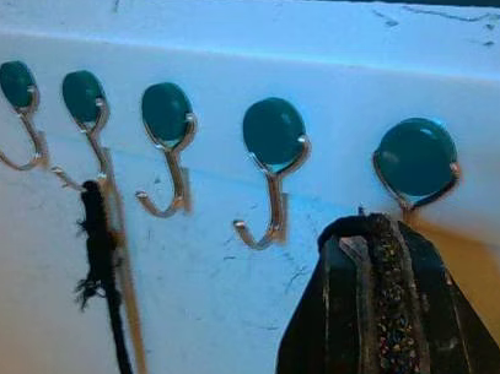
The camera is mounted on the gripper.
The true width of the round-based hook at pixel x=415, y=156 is 0.021 metres.
